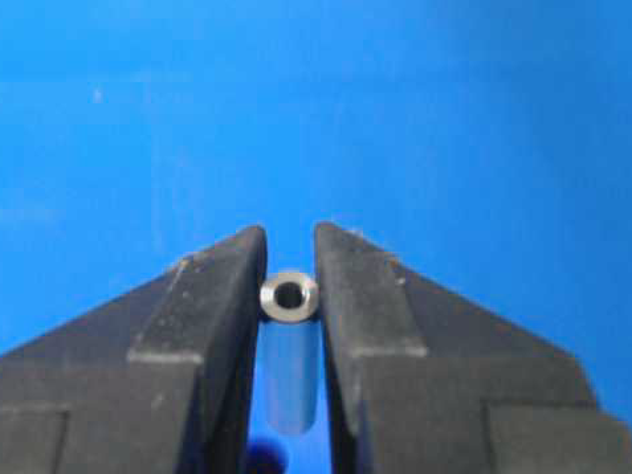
### What is the Euclidean distance between the point at (566, 470) and the shaft at (289, 298)? Report lengths in centimetres.
About 8.8 cm.

### Distance, the point at (57, 290) to the point at (368, 281)? Report lengths in centimetres.
About 19.4 cm.

### Could you work out the distance between the point at (70, 200) and the point at (89, 452)? Report lengths in centimetres.
About 24.7 cm.

### Judging from the image, how far is the point at (102, 155) from the point at (104, 134)? Report lengths in centimetres.
About 1.0 cm.

### the depth at the shaft at (289, 298)? Report lengths in centimetres.
About 15.6 cm.

### the point at (57, 290) or the point at (89, 452) nearer to camera
The point at (89, 452).

### Tell me the distance from the viewpoint to the point at (368, 281). Report lengths in centimetres.
About 11.5 cm.

